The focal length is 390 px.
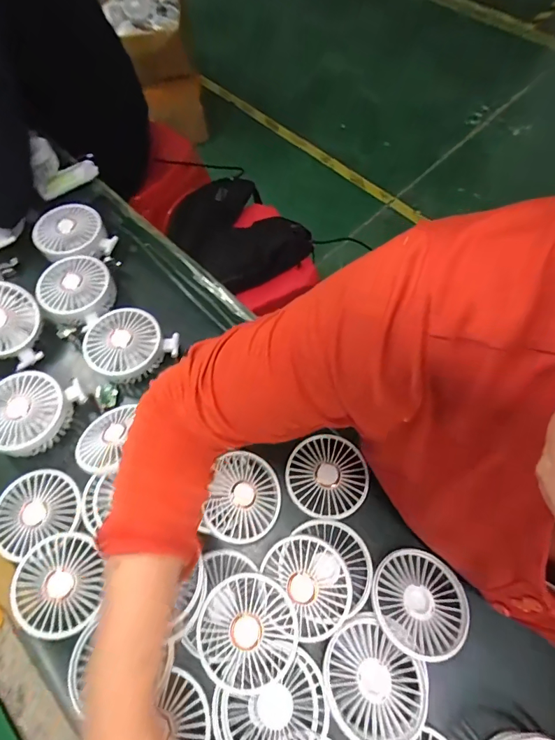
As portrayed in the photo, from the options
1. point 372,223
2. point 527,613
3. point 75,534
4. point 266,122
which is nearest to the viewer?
point 527,613

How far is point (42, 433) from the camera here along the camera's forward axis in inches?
16.04

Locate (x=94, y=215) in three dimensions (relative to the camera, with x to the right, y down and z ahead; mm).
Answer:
(-249, -210, 531)

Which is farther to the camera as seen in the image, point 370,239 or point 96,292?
point 370,239

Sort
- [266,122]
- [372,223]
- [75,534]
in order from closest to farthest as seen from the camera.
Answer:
[75,534]
[372,223]
[266,122]

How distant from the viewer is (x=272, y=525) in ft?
1.301

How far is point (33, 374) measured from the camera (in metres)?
0.432

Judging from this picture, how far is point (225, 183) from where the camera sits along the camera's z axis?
857 millimetres

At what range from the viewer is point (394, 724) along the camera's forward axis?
1.069 ft

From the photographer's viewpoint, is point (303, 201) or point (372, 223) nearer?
point (372, 223)

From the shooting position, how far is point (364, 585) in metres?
0.377

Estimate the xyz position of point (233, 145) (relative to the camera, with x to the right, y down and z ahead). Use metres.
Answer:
(-0.169, -0.869, 1.512)

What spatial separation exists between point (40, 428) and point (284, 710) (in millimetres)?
348

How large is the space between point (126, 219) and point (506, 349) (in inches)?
22.13

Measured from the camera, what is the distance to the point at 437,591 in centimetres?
38.4

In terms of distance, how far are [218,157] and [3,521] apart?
1550 millimetres

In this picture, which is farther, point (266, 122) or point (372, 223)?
point (266, 122)

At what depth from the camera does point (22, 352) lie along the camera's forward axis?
1.539 feet

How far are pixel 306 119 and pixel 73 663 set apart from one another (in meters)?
1.823

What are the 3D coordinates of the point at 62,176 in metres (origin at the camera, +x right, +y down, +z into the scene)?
(-0.325, -0.292, 0.591)

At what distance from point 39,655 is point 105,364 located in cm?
27.9

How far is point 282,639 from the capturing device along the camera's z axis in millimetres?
350

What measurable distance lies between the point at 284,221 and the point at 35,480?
659 mm
